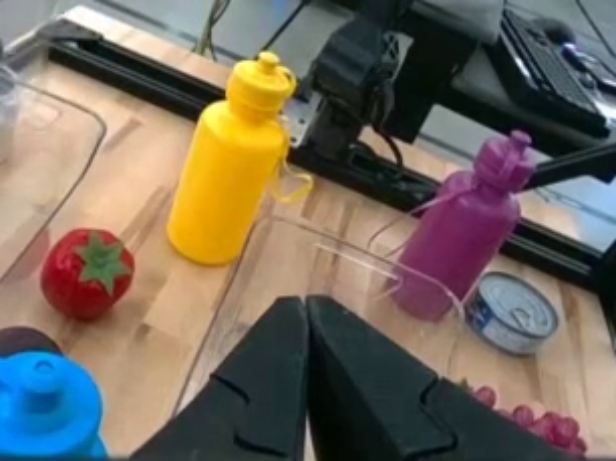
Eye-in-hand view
Q1. Is the cap located at 262,81 wider than 0.06 metres in width? Return a boolean.
A1. False

Q2. For the blue bottle located at 29,393 to reach the location of the cap located at 262,81, what distances along the camera's left/right, up/down and forward/back are needed? A rough figure will do.
A2. Right 0.09 metres, up 0.16 metres and forward 0.28 metres.

